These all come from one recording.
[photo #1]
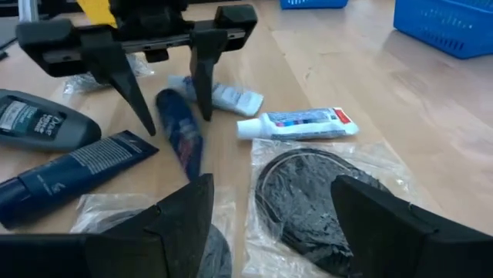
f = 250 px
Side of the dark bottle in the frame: left.
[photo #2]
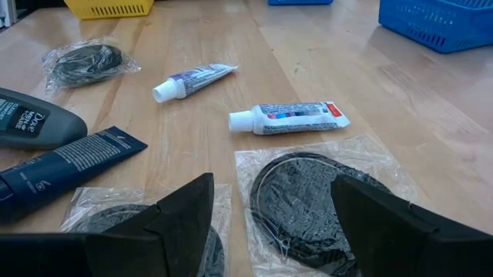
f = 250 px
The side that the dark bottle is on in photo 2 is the left.
